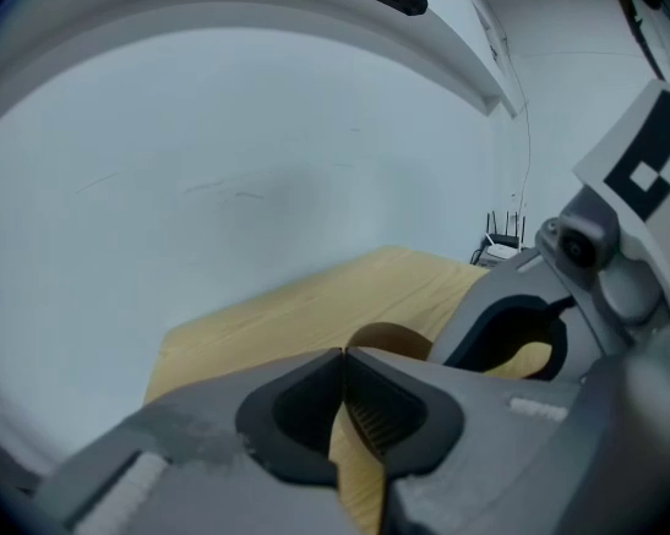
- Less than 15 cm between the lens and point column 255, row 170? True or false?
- false
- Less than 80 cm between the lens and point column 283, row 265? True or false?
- true
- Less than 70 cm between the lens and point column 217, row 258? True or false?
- true
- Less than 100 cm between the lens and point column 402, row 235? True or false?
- true
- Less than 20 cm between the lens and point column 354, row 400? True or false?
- true
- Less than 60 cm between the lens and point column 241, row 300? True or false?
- true
